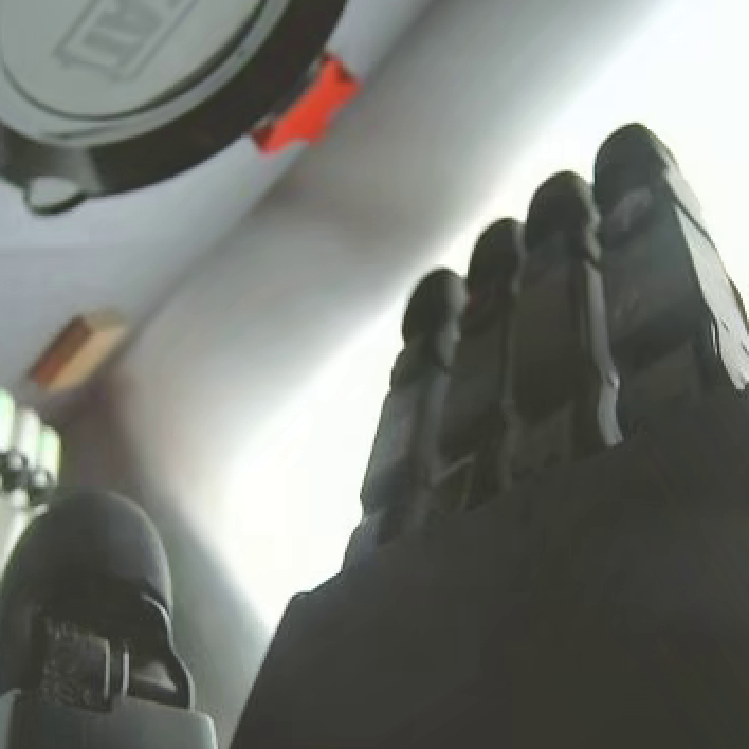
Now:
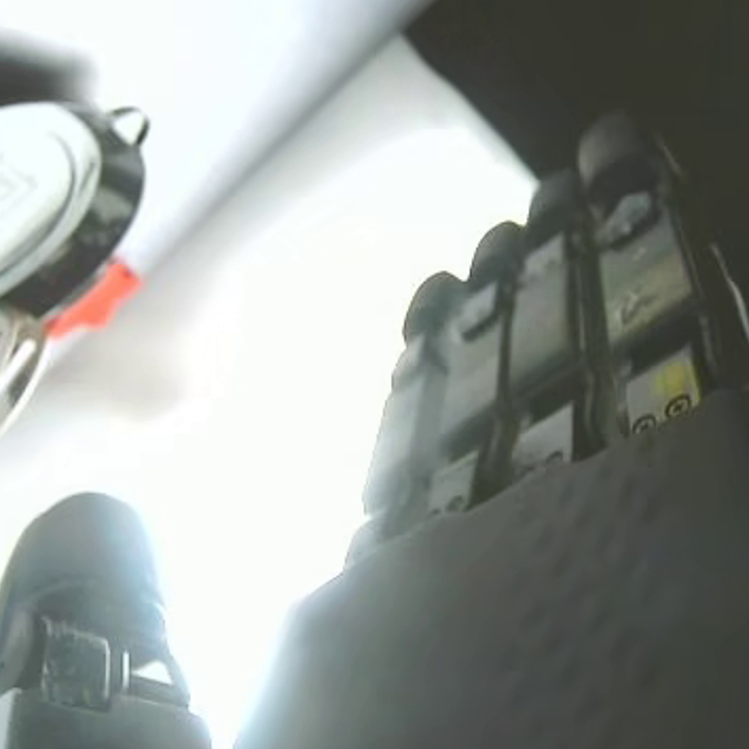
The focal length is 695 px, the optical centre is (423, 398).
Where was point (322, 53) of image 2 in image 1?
out of view
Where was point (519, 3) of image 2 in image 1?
out of view
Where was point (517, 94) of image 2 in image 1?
out of view
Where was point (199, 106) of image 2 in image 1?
out of view
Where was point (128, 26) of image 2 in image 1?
out of view
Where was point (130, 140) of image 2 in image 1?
out of view
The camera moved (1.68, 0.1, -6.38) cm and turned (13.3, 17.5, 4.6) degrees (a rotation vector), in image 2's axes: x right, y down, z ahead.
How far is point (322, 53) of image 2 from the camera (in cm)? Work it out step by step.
Match in image 1: out of view, so can't triangulate
Estimated depth ≈ 43.2 cm
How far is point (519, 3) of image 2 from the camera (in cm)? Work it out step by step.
Match in image 1: out of view, so can't triangulate
Estimated depth ≈ 51.7 cm
